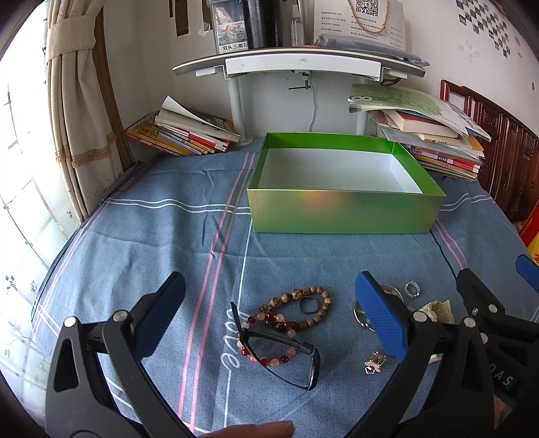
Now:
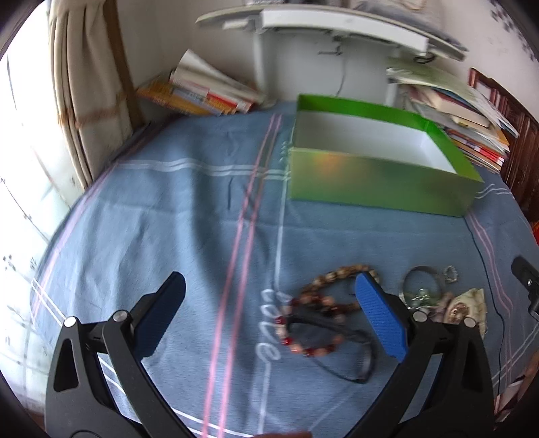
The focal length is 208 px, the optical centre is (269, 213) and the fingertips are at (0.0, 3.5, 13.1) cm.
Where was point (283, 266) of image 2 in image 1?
[244, 290]
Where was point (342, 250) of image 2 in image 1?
[298, 275]
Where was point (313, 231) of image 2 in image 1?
[273, 260]
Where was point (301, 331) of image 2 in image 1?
[258, 344]
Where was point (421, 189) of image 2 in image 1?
[383, 212]
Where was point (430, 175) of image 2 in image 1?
[391, 199]
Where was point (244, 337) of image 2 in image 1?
[211, 348]
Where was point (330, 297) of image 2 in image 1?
[281, 315]
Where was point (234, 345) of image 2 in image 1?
[202, 354]
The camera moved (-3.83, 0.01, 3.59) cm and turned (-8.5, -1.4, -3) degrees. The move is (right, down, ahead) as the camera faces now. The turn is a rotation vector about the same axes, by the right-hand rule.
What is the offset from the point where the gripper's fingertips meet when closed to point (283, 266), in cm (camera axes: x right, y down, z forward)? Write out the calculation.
In image 1: (244, 290)
Lens distortion: small
With the camera's turn undone = (244, 290) rotated by (8.5, 1.4, 3) degrees = (247, 255)
Parallax in x = 247 - 283 = -36 px
Pixels from centre = 247 - 269 = -22 px
Depth = (focal length · move right - pixels from centre · move ahead) / parallax = (208 · (-3.83) - (-22) · 3.59) / (-36) = (-796.64 - (-78.98)) / (-36) = -717.66 / (-36) = 19.9 cm
Right of the camera = (x - centre x) · depth / focal length = (283 - 269) · 19.9 / 208 = 1.3 cm
Down from the camera = (y - centre y) · depth / focal length = (266 - 213) · 19.9 / 208 = 5.1 cm
Offset = (right, down, depth) - fingertips = (1.3, 5.1, 19.9) - (0.0, 3.5, 13.1) = (1.3, 1.6, 6.8) cm
Between the fingers? no
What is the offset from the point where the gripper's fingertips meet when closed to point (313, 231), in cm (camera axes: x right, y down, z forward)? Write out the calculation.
In image 1: (273, 260)
Lens distortion: small
With the camera's turn undone = (273, 260) rotated by (8.5, 1.4, 3) degrees = (276, 229)
Parallax in x = 276 - 313 = -37 px
Pixels from centre = 276 - 269 = 7 px
Depth = (focal length · move right - pixels from centre · move ahead) / parallax = (208 · (-3.83) - 7 · 3.59) / (-37) = (-796.64 - 25.13) / (-37) = -821.77 / (-37) = 22.2 cm
Right of the camera = (x - centre x) · depth / focal length = (313 - 269) · 22.2 / 208 = 4.7 cm
Down from the camera = (y - centre y) · depth / focal length = (231 - 213) · 22.2 / 208 = 1.9 cm
Offset = (right, down, depth) - fingertips = (4.7, 1.9, 22.2) - (0.0, 3.5, 13.1) = (4.7, -1.6, 9.1) cm
Between the fingers? no
